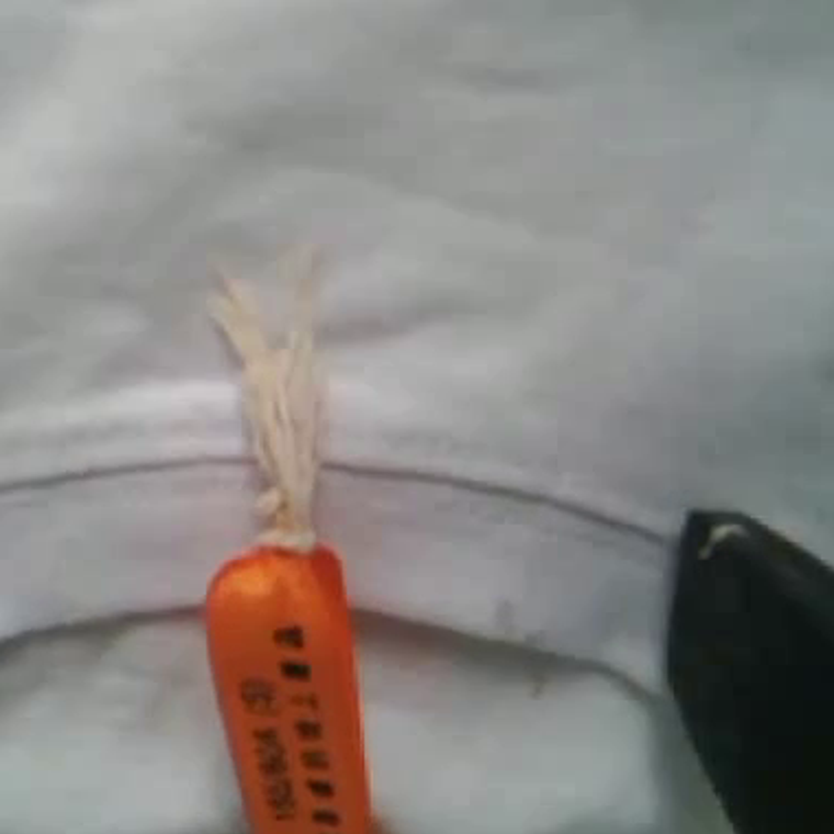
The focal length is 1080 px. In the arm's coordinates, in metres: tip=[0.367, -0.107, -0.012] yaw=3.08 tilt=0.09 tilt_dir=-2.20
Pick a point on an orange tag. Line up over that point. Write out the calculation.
Orange tag: at (290, 756)
Where the gripper would land: (287, 588)
Offset right in the image ≈ 0.000 m
Offset up in the image ≈ -0.013 m
Image right, in the arm's axes = (cos(yaw), sin(yaw)) = (cos(3.08), sin(3.08)) = (-0.998, 0.062)
Image up, in the arm's axes = (-sin(yaw), cos(yaw)) = (-0.062, -0.998)
Move = offset right · image right + offset up · image up = 0.000 · (-0.998, 0.062) + (-0.013) · (-0.062, -0.998) = (0.001, 0.013) m
Target = tip + move = (0.367, -0.107) + (0.001, 0.013) = (0.368, -0.094) m
Distance to move = √(0.001² + 0.013²) = 0.013 m
Lined up before moving (within 0.02 m)? 0.013 < 0.02, so yes
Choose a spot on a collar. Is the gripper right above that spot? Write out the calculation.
Collar: at (497, 547)
Where the gripper would land: (287, 588)
Offset right in the image ≈ 0.024 m
Offset up in the image ≈ 0.003 m
Image right, in the arm's axes = (cos(yaw), sin(yaw)) = (cos(3.08), sin(3.08)) = (-0.998, 0.062)
Image up, in the arm's axes = (-sin(yaw), cos(yaw)) = (-0.062, -0.998)
Move = offset right · image right + offset up · image up = 0.024 · (-0.998, 0.062) + 0.003 · (-0.062, -0.998) = (-0.024, -0.002) m
Target = tip + move = (0.367, -0.107) + (-0.024, -0.002) = (0.343, -0.109) m
Distance to move = √((-0.024)² + (-0.002)²) = 0.024 m
Lined up (within 0.02 m)? 0.024 ≥ 0.02, so no
